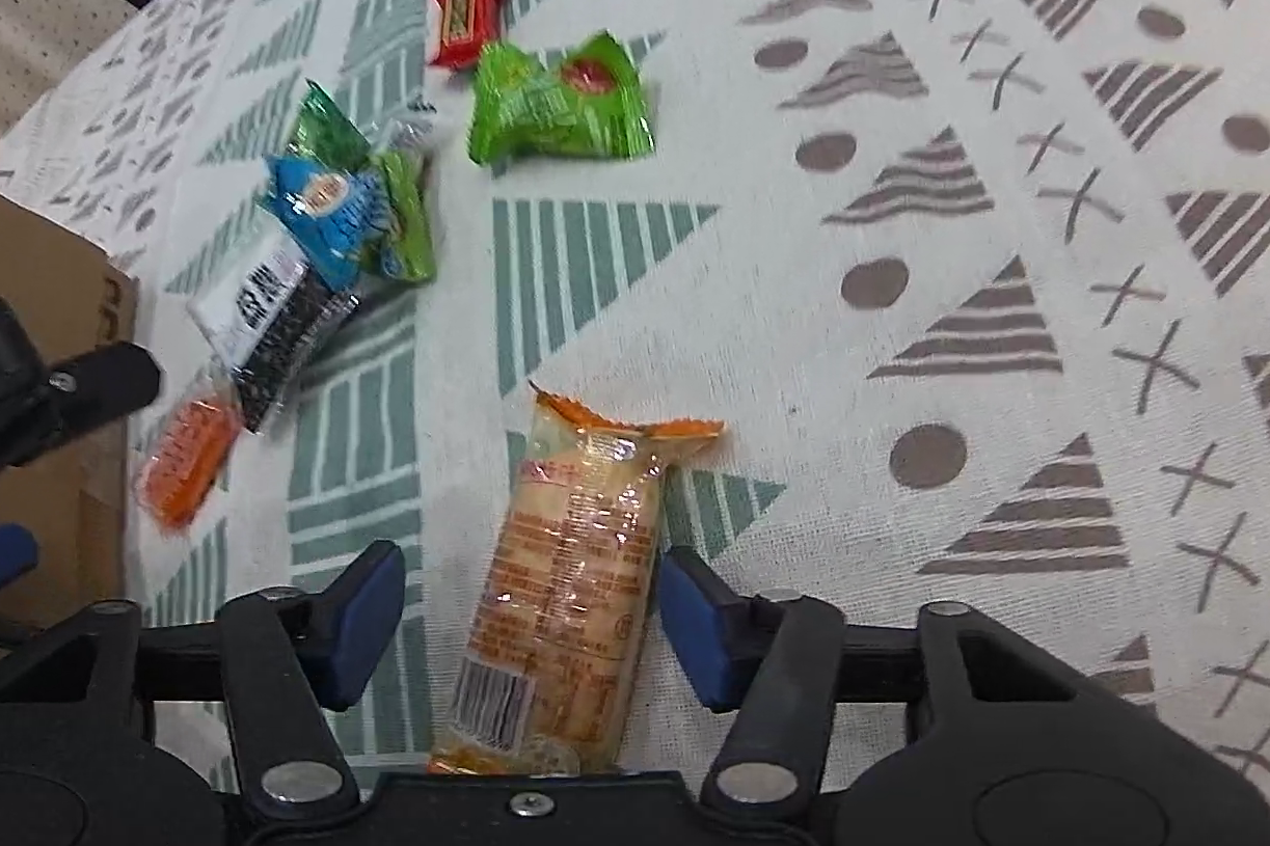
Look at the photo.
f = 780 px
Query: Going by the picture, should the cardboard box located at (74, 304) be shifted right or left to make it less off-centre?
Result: right
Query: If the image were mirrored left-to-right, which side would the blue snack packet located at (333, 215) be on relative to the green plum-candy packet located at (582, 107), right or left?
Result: right
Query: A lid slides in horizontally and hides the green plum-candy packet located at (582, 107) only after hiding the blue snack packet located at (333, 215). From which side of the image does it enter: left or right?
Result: left
